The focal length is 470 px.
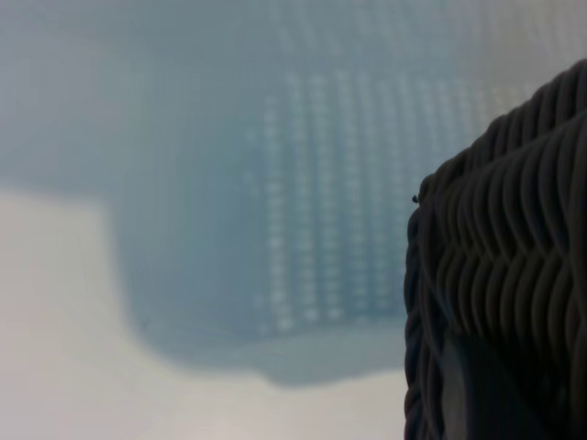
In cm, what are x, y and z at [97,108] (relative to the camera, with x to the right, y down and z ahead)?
(-8.5, -4.2, 20.1)

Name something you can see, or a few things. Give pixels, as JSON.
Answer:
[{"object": "basket", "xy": [514, 274]}]

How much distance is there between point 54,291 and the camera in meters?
0.195

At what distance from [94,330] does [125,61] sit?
0.115m

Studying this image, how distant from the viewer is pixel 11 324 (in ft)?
0.625

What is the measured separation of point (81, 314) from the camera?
0.651ft

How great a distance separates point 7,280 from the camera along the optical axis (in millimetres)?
190

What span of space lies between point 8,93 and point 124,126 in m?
0.044

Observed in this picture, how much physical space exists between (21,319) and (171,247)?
0.064 m

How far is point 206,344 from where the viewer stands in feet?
0.716

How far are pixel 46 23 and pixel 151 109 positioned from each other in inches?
2.02

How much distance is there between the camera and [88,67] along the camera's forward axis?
19.9 cm

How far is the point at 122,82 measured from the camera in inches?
8.03

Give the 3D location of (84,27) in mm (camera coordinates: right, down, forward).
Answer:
(-89, -75, 198)

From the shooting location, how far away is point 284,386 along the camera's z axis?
0.230 metres
